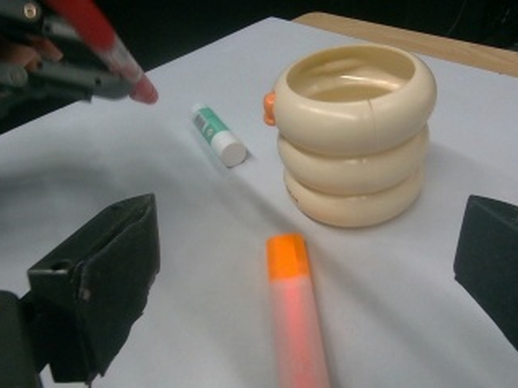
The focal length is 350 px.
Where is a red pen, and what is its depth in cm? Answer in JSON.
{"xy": [125, 65], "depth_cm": 16.9}
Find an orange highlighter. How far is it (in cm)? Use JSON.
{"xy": [301, 366], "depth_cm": 17.7}
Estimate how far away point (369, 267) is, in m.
0.23
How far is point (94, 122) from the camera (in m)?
0.44
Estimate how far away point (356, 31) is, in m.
0.56
